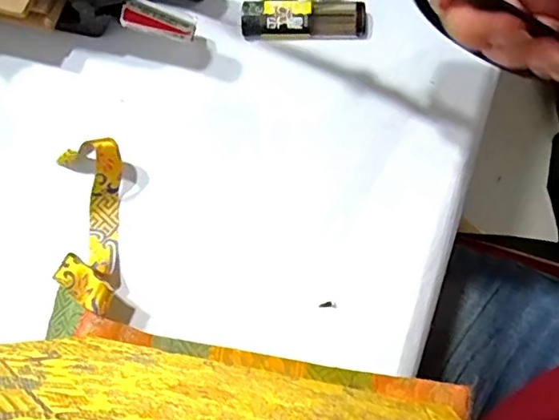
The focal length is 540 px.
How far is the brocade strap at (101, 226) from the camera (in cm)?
30.5
